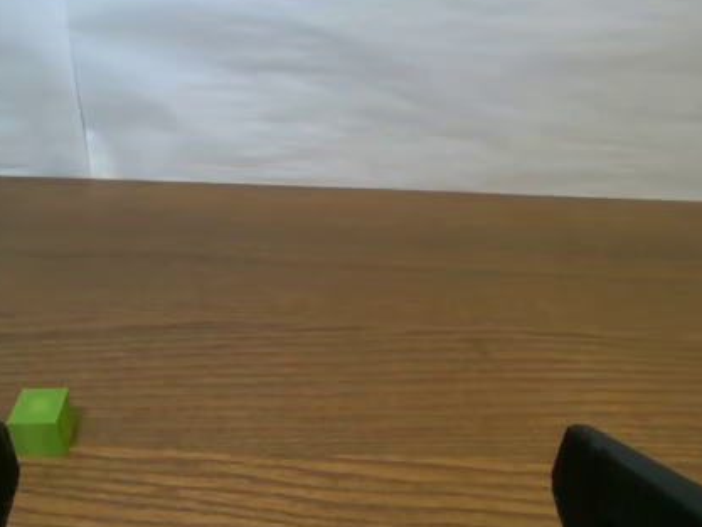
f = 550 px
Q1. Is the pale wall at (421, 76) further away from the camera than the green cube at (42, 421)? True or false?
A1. True.

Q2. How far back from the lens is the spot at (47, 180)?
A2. I'd estimate 59.7 cm.

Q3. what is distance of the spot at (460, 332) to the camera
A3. It's roughly 42.2 cm from the lens.

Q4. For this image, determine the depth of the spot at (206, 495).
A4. Somewhere near 27.4 cm.

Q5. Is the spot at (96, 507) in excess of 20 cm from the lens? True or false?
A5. True.

